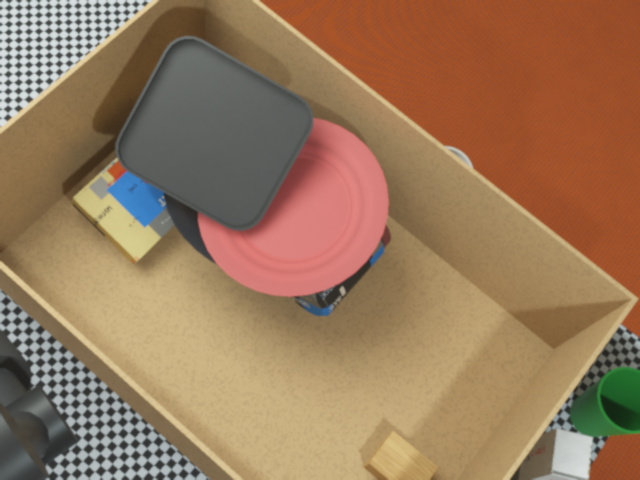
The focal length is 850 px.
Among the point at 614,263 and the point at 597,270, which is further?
the point at 614,263

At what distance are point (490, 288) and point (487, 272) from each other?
0.113ft

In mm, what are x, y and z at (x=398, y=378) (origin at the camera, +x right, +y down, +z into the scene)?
(95, 168, 1031)

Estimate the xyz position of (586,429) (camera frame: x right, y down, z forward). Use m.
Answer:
(0.317, 0.225, 1.009)

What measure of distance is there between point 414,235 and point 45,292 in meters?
0.46

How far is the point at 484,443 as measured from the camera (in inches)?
39.81

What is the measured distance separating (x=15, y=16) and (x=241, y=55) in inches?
13.32

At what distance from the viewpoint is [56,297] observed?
3.342 feet

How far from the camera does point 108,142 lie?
41.97 inches

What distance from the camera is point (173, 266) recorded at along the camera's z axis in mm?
1049

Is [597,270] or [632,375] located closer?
[597,270]

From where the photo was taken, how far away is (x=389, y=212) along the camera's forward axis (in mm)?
1099

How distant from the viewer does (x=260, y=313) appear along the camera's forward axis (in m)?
1.04

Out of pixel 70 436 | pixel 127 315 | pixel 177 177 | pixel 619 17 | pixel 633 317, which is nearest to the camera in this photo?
pixel 70 436

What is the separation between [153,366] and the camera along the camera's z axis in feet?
3.29

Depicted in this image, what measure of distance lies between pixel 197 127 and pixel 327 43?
1259 mm

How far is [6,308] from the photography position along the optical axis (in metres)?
1.01

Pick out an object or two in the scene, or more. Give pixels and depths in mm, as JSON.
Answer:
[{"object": "plate", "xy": [309, 220], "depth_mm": 942}, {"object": "cup", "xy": [614, 403], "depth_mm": 1030}]
